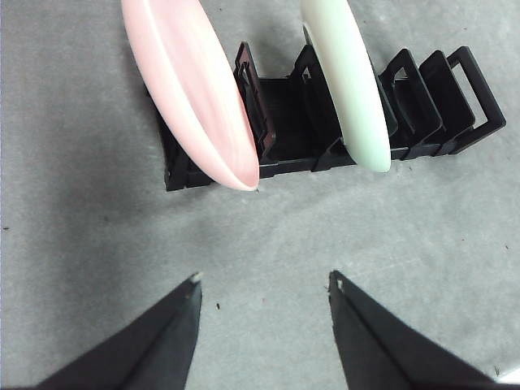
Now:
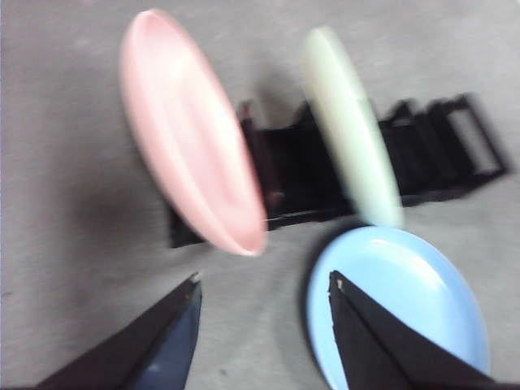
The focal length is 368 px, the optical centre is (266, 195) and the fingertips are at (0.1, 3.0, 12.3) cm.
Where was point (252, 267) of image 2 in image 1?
[246, 211]
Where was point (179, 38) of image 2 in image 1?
out of view
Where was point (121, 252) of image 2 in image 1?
[118, 192]
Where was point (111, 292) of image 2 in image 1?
[108, 229]
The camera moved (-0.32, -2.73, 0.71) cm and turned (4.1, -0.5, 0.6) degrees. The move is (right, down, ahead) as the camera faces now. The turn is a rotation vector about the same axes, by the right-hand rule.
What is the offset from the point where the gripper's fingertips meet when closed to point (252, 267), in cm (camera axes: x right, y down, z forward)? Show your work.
In image 1: (246, 211)
Lens distortion: small
Corrected for the turn = (246, 211) rotated by (-4.1, 0.5, -0.6) degrees = (249, 238)
Disparity in y = 238 - 267 = -29 px
Pixels from centre = 238 - 195 = 43 px
Depth = (focal length * move down - pixels from centre * move ahead) / disparity = (368 * (-2.73) - 43 * 0.71) / (-29) = (-1004.64 - 30.53) / (-29) = -1035.17 / (-29) = 35.7 cm
Right of the camera = (x - centre x) * depth / focal length = (252 - 266) * 35.7 / 368 = -1.4 cm
Down from the camera = (y - centre y) * depth / focal length = (267 - 195) * 35.7 / 368 = 7.0 cm
From the fingertips = (right, down, depth) - fingertips = (-1.4, 7.0, 35.7) - (0.1, 3.0, 12.3) = (-1.5, 4.0, 23.4) cm
Is that point where the fingertips would close? no
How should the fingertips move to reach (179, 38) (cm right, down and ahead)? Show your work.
In image 1: out of view, so can't triangulate
Depth ≈ 29.9 cm
Right of the camera ≈ -6.9 cm
Down from the camera ≈ -12.7 cm
From the fingertips = (right, down, depth) - fingertips = (-6.9, -12.7, 29.9) - (0.1, 3.0, 12.3) = (-7.0, -15.7, 17.6) cm
Is that point where the fingertips would close? no
